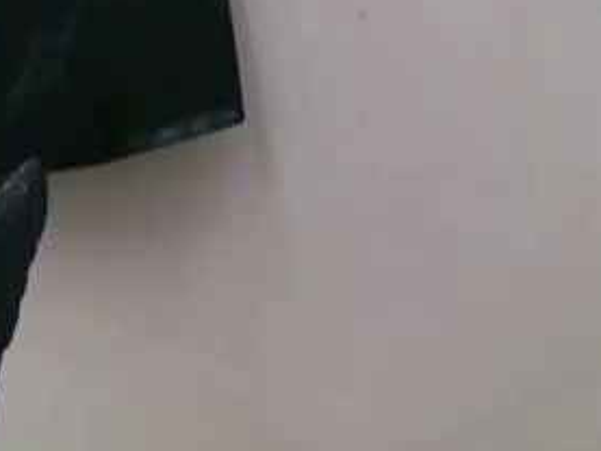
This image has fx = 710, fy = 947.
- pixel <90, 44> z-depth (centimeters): 49
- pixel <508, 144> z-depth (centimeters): 54
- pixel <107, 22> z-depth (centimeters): 49
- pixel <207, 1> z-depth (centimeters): 50
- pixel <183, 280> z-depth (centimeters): 60
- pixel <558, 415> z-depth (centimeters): 60
